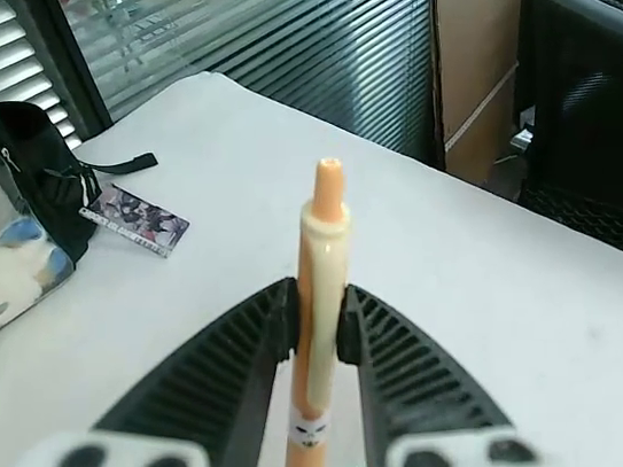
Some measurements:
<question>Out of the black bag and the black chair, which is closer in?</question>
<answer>In the depth comparison of the black bag and the black chair, the closer one is the black bag.</answer>
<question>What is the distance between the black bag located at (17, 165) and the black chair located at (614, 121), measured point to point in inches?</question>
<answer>Taking depth into account, the black bag and the black chair are 23.2 in apart.</answer>
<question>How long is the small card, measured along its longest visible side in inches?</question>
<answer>In the real world, the longest dimension of the small card is about 3.6 in.</answer>
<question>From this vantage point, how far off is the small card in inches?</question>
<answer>Looking through the camera, the small card is about 21.2 in away.</answer>
